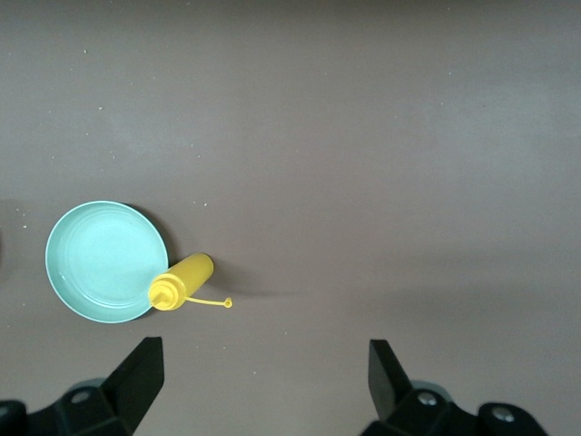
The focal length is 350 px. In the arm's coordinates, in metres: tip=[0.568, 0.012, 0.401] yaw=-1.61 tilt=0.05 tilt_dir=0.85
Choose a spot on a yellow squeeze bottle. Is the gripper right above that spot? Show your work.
Yellow squeeze bottle: at (174, 286)
Going straight down, the gripper lands at: (293, 236)
Offset right in the image: about -0.140 m
Offset up in the image: about -0.040 m
Image right, in the arm's axes = (cos(yaw), sin(yaw)) = (cos(-1.61), sin(-1.61)) = (-0.039, -0.999)
Image up, in the arm's axes = (-sin(yaw), cos(yaw)) = (0.999, -0.039)
Move = offset right * image right + offset up * image up = -0.140 * (-0.039, -0.999) + (-0.040) * (0.999, -0.039) = (-0.035, 0.141) m
Target = tip + move = (0.568, 0.012) + (-0.035, 0.141) = (0.533, 0.153) m
Distance to move = sqrt((-0.035)^2 + 0.141^2) = 0.145 m
Lined up (within 0.02 m)? 0.145 >= 0.02, so no
